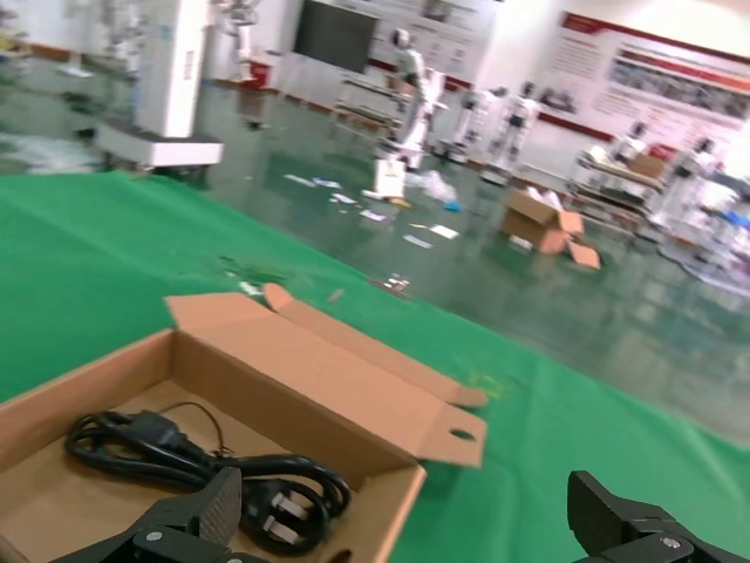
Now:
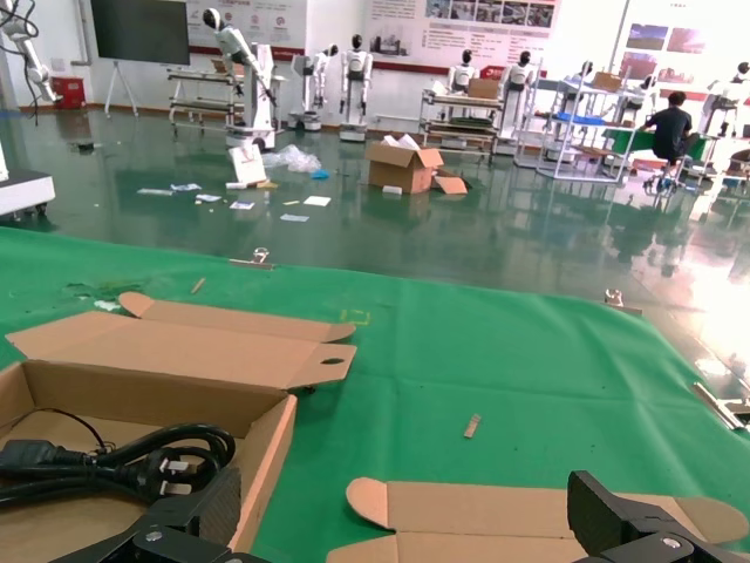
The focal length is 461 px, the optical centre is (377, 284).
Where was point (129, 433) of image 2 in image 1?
[244, 437]
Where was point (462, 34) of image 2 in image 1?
[640, 106]
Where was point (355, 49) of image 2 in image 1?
[524, 96]
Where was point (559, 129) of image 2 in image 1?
[721, 229]
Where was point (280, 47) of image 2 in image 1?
[451, 77]
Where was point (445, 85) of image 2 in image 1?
[606, 151]
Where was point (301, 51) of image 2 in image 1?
[469, 85]
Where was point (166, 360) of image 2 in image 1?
[299, 375]
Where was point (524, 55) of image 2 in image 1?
[706, 143]
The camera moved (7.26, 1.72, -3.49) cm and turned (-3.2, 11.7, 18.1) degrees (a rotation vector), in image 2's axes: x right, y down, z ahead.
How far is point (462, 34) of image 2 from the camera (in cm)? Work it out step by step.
Same point in image 1: (640, 106)
Lens distortion: small
With the camera's turn undone = (640, 106) rotated by (3.2, -11.7, -18.1) degrees = (467, 35)
Disparity in x = 467 - 462 = 5 px, too small to triangulate
Depth by eye ≈ 529.1 cm
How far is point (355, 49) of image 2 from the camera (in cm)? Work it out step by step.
Same point in image 1: (524, 96)
Lens distortion: small
With the camera's turn undone = (524, 96) rotated by (3.2, -11.7, -18.1) degrees = (361, 50)
Disparity in x = 361 - 355 = 6 px, too small to triangulate
Depth by eye ≈ 543.0 cm
